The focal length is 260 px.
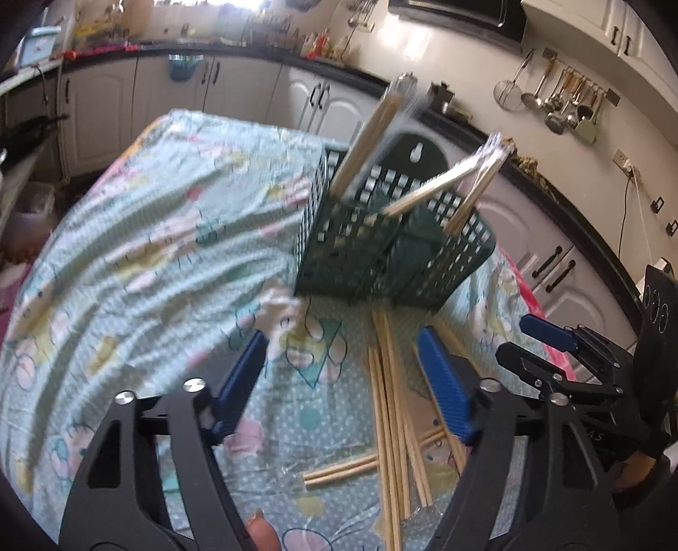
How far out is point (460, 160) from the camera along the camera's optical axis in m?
0.694

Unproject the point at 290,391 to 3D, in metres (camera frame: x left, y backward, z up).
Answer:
(0.036, -0.178, -0.091)

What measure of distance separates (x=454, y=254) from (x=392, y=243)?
6.7 cm

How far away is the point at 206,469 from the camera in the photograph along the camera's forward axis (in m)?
0.041

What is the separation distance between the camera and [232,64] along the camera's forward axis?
0.963m

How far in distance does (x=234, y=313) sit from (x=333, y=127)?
1080mm

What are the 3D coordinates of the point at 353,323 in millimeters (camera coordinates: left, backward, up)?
(-14, -244, -51)

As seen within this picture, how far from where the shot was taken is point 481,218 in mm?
245

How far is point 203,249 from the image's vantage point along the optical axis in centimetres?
23.8

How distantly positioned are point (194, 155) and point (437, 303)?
0.424 metres

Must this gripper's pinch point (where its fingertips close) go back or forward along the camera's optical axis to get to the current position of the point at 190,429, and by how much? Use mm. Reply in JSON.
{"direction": "back", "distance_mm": 79}

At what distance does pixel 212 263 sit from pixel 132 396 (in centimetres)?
18.6

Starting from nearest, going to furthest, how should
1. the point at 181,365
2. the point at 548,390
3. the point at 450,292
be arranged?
the point at 548,390, the point at 181,365, the point at 450,292

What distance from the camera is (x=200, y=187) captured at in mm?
299

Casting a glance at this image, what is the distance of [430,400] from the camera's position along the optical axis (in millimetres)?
211

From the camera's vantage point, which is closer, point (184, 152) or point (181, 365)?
point (181, 365)

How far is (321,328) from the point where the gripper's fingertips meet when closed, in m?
0.100

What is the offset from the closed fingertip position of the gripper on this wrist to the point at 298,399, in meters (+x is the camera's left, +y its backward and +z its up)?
(0.029, -0.045, -0.061)

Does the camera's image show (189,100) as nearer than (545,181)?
No

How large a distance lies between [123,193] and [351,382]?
1.136 feet

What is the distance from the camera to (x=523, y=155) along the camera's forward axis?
3.031 ft

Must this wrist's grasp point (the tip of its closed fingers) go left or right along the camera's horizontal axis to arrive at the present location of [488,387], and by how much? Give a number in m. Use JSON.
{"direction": "right", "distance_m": 0.051}

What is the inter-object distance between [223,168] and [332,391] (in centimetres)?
34.2

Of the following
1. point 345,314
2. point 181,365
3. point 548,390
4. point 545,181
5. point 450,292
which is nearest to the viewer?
point 548,390

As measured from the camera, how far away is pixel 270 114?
4.411 feet

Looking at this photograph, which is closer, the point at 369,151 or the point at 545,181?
the point at 369,151

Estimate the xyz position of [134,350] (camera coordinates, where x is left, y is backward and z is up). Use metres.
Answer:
(0.154, -0.145, -0.060)
